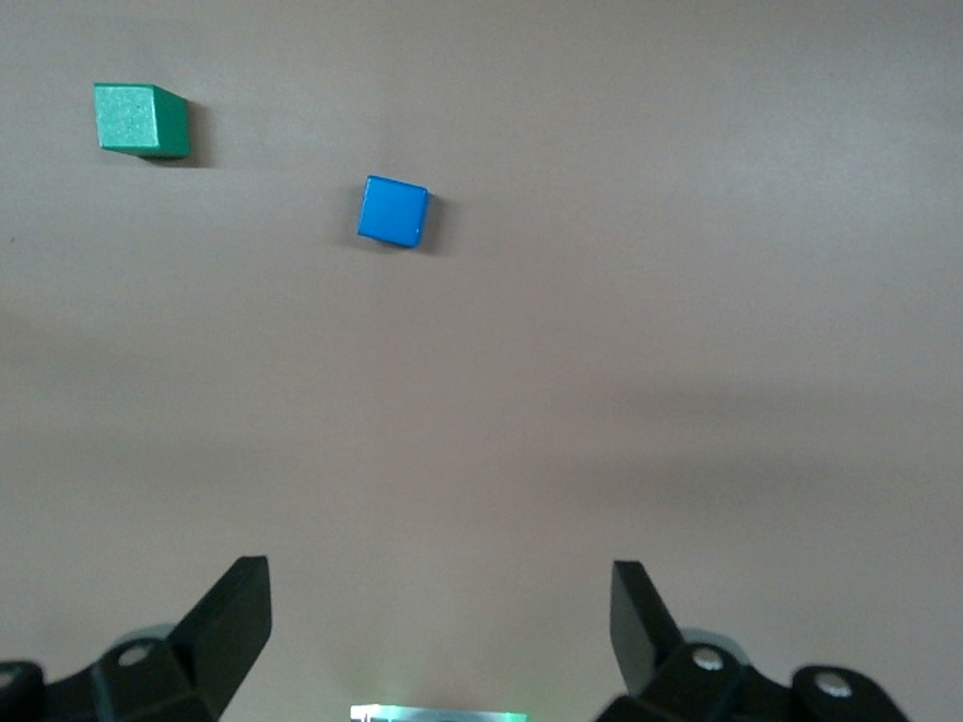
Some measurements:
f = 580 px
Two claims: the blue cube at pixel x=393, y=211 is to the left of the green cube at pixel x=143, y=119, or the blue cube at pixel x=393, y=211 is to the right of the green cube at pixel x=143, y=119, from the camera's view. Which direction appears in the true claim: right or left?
right
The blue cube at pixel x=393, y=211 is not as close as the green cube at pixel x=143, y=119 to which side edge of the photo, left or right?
left
